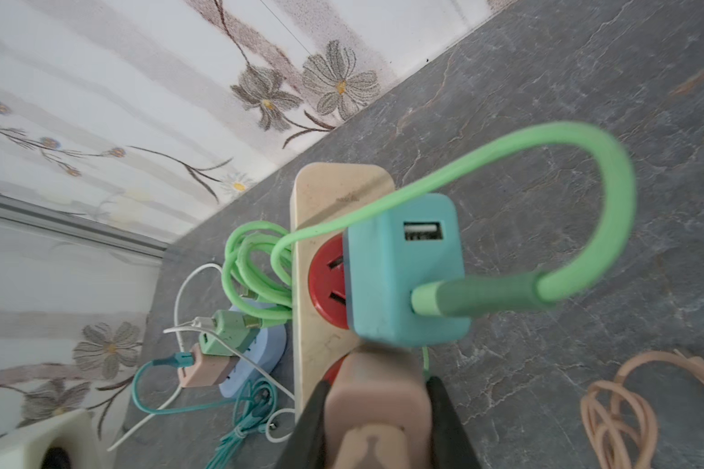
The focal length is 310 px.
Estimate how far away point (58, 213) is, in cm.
58.8
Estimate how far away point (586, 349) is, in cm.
19.4
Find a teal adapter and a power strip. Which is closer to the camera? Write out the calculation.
Teal adapter: pixel (402, 248), depth ≈ 8.9 cm
Power strip: pixel (332, 190), depth ≈ 13.9 cm
Depths: 8.9 < 13.9
Answer: teal adapter
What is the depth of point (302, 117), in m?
0.462
